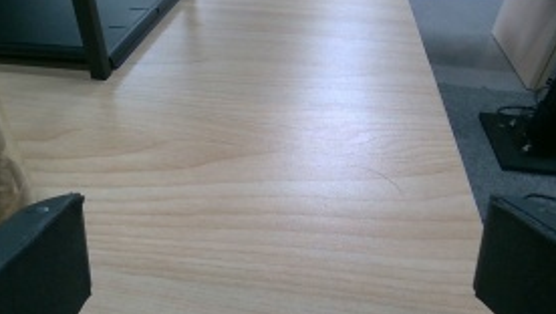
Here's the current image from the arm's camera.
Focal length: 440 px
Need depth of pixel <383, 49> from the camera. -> 32.2cm
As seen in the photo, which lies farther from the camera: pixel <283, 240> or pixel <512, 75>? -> Pixel <512, 75>
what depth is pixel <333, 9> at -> 38.1cm
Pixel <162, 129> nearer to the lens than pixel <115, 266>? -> No
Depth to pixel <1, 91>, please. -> 25.3cm
